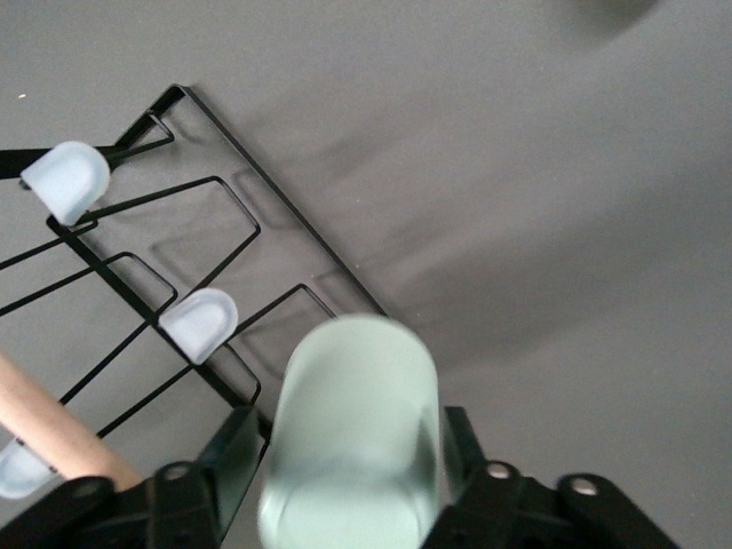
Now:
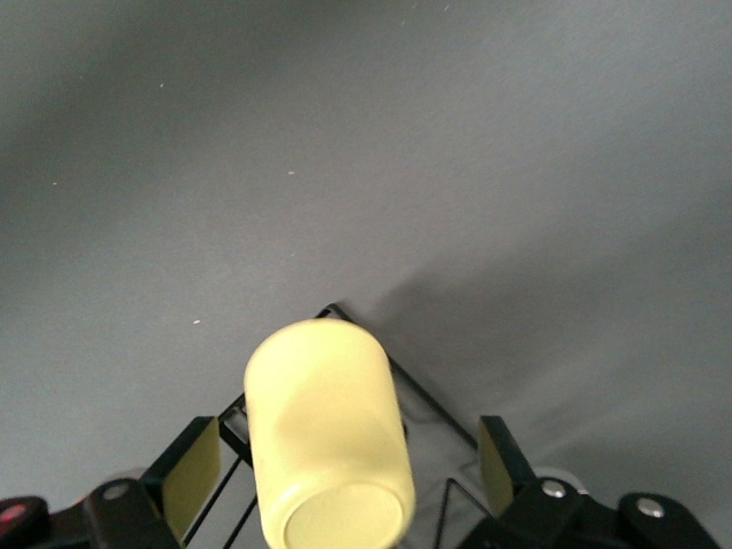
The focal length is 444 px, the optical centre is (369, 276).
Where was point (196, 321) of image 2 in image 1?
[21, 96]
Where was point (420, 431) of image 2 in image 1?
[275, 237]
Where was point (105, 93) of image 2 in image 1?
out of view
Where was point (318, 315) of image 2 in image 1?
[170, 97]
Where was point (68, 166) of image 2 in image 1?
out of view
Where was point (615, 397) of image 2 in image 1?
[473, 213]
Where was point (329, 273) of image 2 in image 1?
[184, 49]
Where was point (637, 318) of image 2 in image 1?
[503, 131]
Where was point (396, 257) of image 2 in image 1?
[260, 37]
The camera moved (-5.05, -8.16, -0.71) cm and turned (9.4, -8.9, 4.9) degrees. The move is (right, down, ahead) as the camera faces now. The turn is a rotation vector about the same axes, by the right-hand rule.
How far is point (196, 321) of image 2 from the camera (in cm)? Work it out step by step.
Same point in image 1: (21, 96)
Lens distortion: small
Corrected for the turn = (21, 96) rotated by (-9.4, 8.9, -4.9) degrees = (124, 212)
Disparity in y = 212 − 321 = -109 px
Pixels from centre = 212 − 276 = -64 px
Depth = (focal length × move down − pixels from centre × move ahead) / disparity = (444 × (-8.16) − (-64) × (-0.71)) / (-109) = (-3623.04 − 45.44) / (-109) = -3668.48 / (-109) = 33.7 cm
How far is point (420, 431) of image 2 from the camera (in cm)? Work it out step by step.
Same point in image 1: (275, 237)
Lens distortion: small
Corrected for the turn = (275, 237) rotated by (-9.4, 8.9, -4.9) degrees = (346, 315)
Disparity in y = 315 − 431 = -116 px
Pixels from centre = 315 − 276 = 39 px
Depth = (focal length × move down − pixels from centre × move ahead) / disparity = (444 × (-8.16) − 39 × (-0.71)) / (-116) = (-3623.04 − (-27.69)) / (-116) = -3595.35 / (-116) = 31.0 cm
